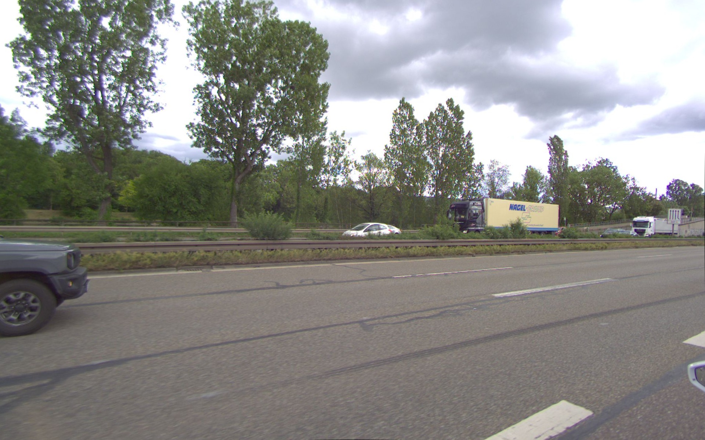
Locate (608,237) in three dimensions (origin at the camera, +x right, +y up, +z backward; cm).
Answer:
(2054, -118, -2925)

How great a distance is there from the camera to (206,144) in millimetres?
38379

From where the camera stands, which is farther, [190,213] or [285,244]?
[190,213]

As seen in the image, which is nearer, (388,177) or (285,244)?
(285,244)

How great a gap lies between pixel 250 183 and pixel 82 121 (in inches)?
588

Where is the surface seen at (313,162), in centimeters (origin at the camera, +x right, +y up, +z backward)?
(-484, 671, -4212)

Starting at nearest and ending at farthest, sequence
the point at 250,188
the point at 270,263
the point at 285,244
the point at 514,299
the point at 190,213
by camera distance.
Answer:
the point at 514,299 < the point at 270,263 < the point at 285,244 < the point at 190,213 < the point at 250,188

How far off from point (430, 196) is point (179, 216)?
35429mm

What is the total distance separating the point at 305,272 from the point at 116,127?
25.5 meters

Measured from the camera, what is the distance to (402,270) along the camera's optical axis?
11.2m

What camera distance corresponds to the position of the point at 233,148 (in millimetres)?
36252

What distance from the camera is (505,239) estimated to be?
20.9 m

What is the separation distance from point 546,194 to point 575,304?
75.4 metres

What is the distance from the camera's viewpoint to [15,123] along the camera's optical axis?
86.8 ft

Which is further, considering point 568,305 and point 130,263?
point 130,263

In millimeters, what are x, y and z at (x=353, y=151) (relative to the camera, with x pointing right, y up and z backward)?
(-254, 8876, -46659)

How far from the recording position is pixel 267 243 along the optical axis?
12800 mm

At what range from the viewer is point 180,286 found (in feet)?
25.3

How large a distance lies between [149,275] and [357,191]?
43998mm

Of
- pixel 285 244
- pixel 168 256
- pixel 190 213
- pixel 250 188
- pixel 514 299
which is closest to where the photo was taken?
pixel 514 299

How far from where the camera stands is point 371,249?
585 inches

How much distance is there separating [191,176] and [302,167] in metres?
11.7

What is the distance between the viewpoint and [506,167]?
67.0 meters
